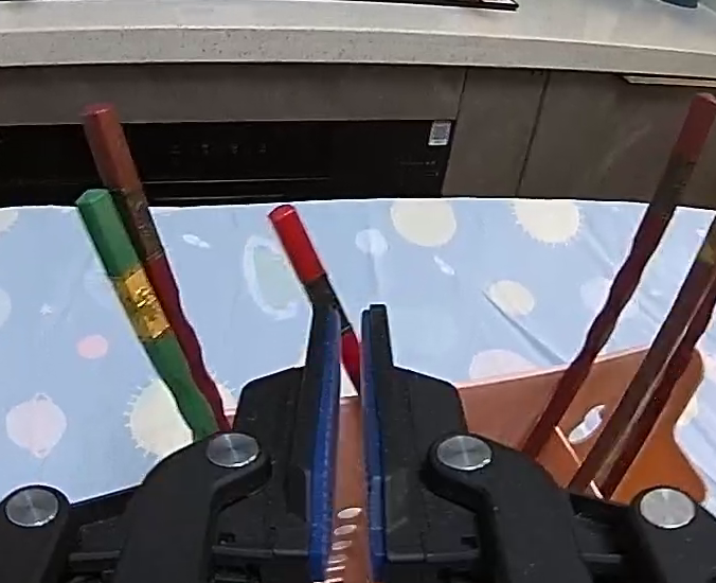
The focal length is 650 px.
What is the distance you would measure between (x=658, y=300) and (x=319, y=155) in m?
0.455

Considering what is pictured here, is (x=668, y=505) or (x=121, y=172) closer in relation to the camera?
(x=668, y=505)

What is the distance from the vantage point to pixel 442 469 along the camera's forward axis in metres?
0.082

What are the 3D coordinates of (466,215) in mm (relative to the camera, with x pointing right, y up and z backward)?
(87, 59, -514)

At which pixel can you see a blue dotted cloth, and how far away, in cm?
(12, 367), 34.7 cm

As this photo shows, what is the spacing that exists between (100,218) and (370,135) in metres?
0.671

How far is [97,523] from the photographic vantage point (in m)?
0.077

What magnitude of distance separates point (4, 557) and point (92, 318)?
0.349 metres

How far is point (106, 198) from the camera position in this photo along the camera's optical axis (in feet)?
0.468

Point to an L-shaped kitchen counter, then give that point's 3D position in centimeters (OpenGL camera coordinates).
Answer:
(245, 28), at (-12.1, 27.5, -64.2)

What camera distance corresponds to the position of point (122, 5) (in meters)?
0.656

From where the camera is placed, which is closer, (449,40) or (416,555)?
(416,555)

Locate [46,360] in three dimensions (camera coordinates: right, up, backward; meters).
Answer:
(-0.183, -0.048, -0.357)

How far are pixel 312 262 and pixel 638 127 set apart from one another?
2.851 feet

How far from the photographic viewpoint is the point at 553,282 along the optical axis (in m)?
0.483

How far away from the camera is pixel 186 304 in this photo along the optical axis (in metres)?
0.409

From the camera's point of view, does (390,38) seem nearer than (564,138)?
Yes

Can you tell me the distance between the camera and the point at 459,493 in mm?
80

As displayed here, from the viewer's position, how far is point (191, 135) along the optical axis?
724 millimetres
